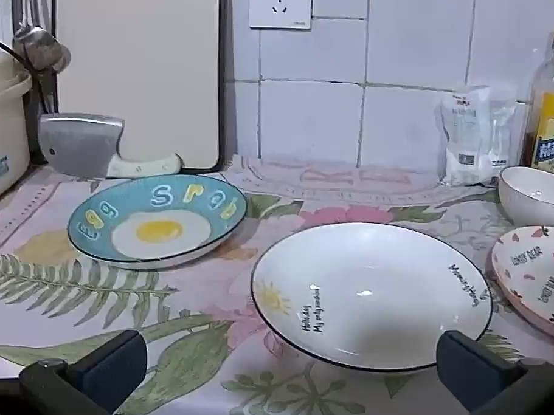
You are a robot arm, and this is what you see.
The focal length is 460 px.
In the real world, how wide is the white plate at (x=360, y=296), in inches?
8 in

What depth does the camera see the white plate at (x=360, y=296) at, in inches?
16 in

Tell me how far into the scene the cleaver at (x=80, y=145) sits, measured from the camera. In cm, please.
64 cm

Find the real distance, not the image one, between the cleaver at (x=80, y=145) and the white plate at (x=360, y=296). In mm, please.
484 mm

